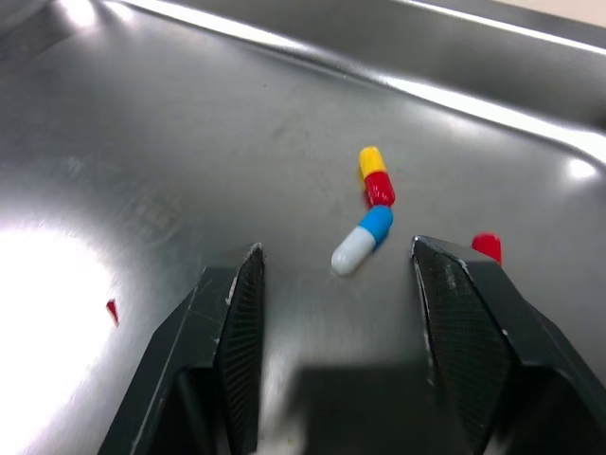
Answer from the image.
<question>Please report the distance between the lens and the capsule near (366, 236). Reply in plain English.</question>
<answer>The estimated depth of the capsule near (366, 236) from the camera is 10.4cm.</answer>
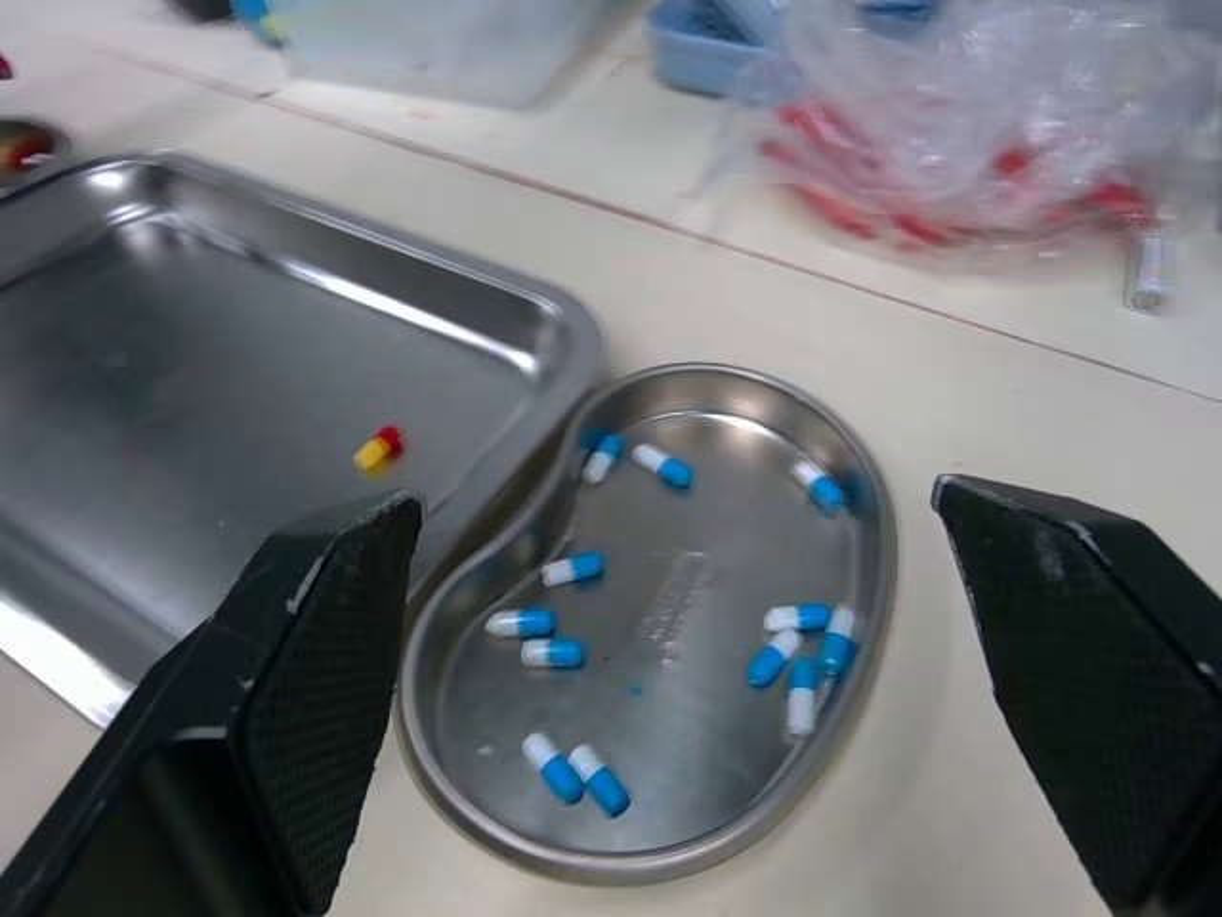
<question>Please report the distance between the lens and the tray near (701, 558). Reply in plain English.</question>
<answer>The estimated depth of the tray near (701, 558) from the camera is 24.3cm.</answer>
